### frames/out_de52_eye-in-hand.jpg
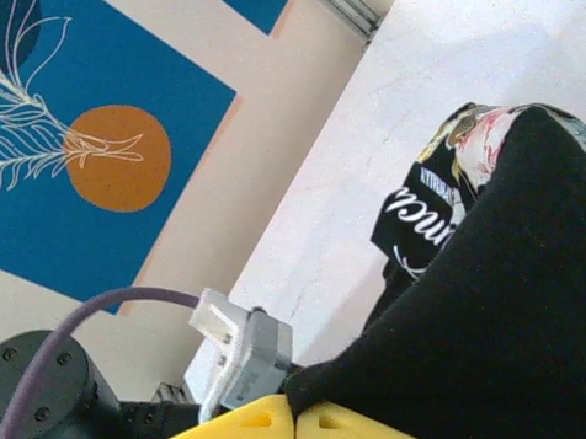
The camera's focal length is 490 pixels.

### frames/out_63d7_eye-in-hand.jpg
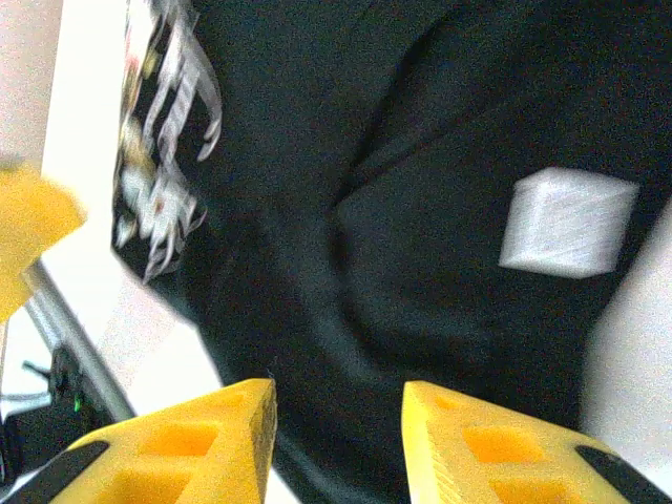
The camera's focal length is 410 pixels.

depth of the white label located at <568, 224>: 0.126 m.
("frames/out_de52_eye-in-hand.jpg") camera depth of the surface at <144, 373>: 0.797 m.
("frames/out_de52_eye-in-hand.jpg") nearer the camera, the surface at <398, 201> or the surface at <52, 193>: The surface at <398, 201>.
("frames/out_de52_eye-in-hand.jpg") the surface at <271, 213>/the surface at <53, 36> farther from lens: The surface at <271, 213>.
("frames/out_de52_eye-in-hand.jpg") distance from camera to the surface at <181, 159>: 0.778 m.
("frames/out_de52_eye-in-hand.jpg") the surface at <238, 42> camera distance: 0.795 m.
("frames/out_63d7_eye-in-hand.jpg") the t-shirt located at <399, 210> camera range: 0.152 m.
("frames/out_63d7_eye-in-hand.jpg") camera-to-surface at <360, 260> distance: 0.162 m.
